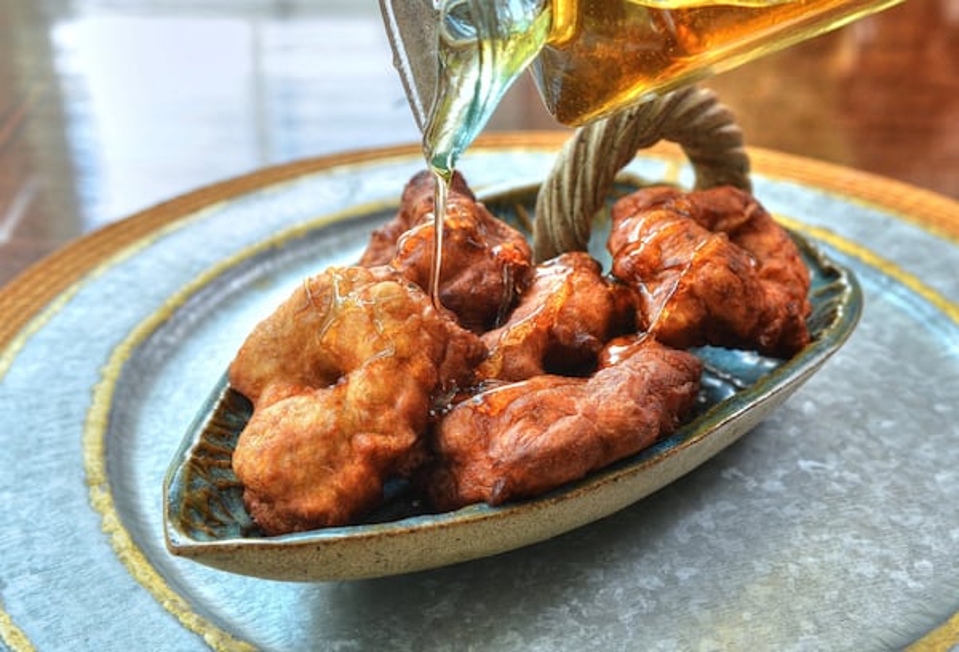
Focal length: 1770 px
> Depth-wise, which is further back, the blue-green glazed dish located at <486, 528> or the braided rope handle?
the braided rope handle
> Is the fried dough fritter located at <561, 425> further away from the camera than the spot at <139, 235>? (Y/N)
N
> Looking at this photo, is the spot at <352, 315> or the spot at <873, 278> farther from where the picture was taken?
the spot at <873, 278>
> Give me the direct distance from the fried dough fritter located at <561, 425> to the blue-green glazed dish located at <486, 528>. Give it in centimeters.
3.2 cm
> Give me the depth of the spot at <254, 454>. Give it in centimeters.
44.2 cm
